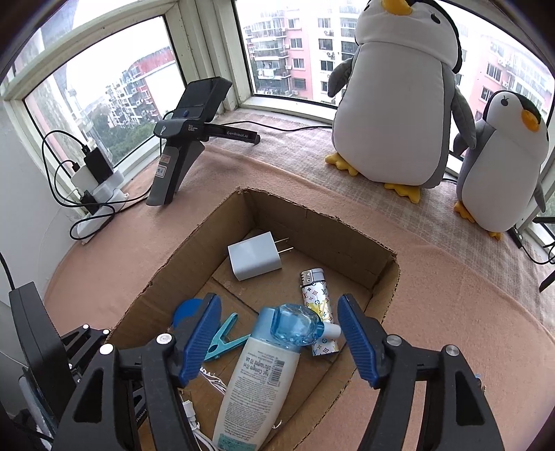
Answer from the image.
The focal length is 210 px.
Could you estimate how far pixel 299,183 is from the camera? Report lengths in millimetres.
Maybe 290 mm.
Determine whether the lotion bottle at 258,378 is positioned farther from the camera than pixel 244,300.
no
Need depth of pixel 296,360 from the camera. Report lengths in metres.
Close to 0.149 m.
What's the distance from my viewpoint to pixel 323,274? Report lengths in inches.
Pixel 323,274 sits about 7.9 in away.
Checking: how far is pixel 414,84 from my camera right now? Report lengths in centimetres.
The depth is 15.1 cm.
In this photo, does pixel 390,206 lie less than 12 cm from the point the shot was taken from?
no
